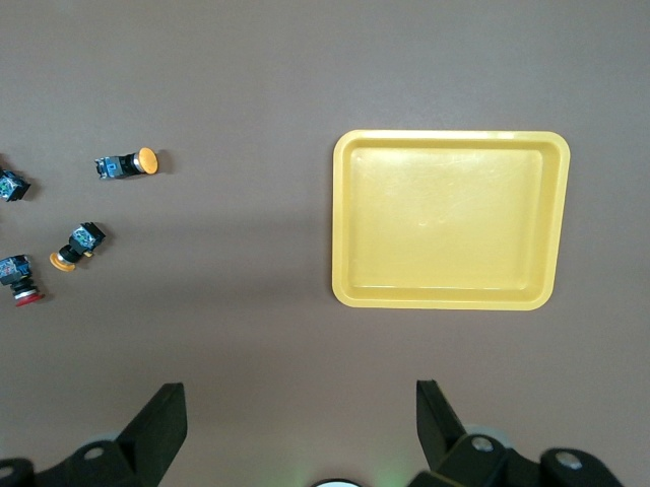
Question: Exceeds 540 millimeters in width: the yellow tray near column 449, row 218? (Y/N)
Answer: N

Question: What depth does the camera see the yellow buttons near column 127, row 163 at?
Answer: Around 571 millimeters

